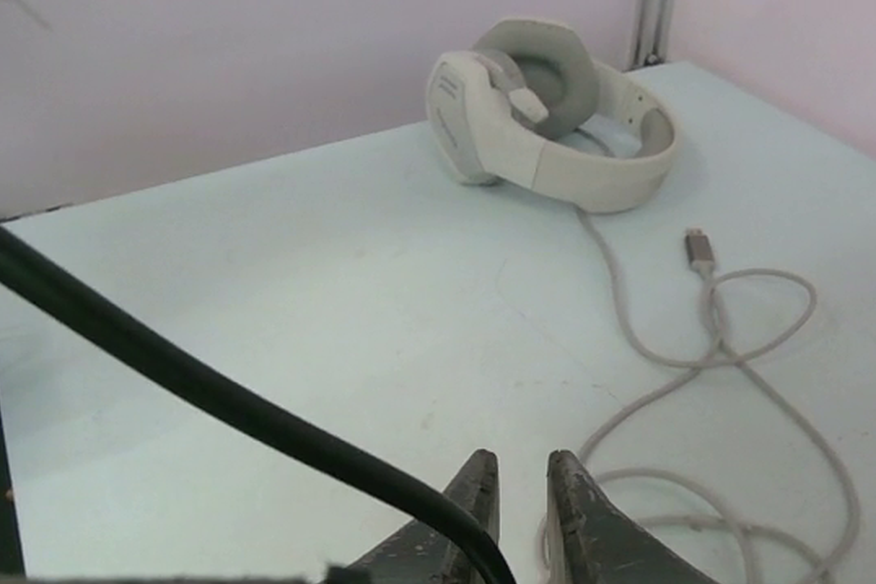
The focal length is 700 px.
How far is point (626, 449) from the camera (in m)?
0.391
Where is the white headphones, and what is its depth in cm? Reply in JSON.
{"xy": [515, 90], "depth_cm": 51.4}
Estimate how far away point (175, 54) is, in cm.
58.5
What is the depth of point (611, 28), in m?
0.803
